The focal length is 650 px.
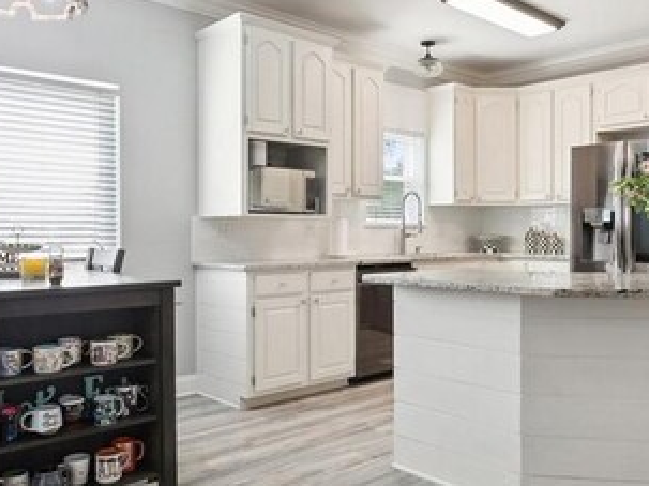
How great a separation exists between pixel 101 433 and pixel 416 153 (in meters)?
4.22

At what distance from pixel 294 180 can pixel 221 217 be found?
0.57m

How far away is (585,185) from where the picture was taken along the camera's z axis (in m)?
5.27

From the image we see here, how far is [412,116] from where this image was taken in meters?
5.94

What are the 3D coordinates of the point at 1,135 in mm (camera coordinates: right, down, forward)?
(-1812, -602, 3742)

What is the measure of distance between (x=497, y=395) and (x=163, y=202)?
2623 mm

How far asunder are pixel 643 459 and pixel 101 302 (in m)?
2.13

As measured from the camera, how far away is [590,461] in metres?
2.51

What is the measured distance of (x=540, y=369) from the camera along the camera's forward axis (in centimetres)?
254

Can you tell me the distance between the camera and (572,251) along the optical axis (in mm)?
5330

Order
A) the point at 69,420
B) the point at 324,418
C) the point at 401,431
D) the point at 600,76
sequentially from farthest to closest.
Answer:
the point at 600,76 > the point at 324,418 > the point at 401,431 > the point at 69,420

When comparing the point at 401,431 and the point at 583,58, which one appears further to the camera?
the point at 583,58

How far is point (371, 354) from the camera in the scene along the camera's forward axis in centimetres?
485

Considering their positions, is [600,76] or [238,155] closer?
[238,155]

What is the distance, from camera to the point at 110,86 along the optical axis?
13.4 feet

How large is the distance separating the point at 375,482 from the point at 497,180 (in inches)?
147

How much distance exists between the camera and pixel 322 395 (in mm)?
4498

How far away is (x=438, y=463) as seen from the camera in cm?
288

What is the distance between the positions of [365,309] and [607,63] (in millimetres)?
3073

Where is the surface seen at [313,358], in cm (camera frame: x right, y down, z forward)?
(-7, 79, 445)

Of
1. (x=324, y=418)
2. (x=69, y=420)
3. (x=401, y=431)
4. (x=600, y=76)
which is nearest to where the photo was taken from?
(x=69, y=420)

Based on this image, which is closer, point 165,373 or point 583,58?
point 165,373

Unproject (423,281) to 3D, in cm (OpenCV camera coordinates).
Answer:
(42, 16, 276)
